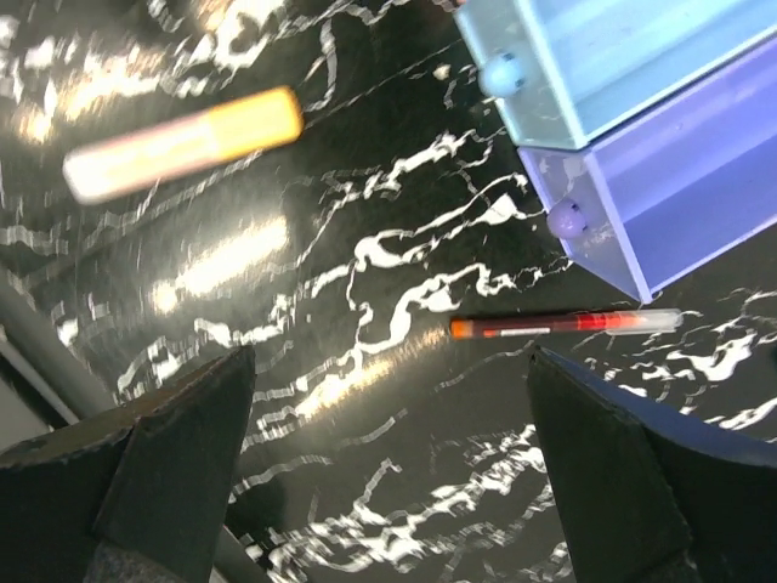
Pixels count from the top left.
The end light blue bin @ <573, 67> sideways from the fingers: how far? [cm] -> right by 9.6 cm
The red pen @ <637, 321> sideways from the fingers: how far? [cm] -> right by 15.1 cm
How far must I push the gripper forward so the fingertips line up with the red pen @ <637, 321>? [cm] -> roughly 9.2 cm
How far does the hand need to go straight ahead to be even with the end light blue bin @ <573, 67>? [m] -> roughly 0.166 m
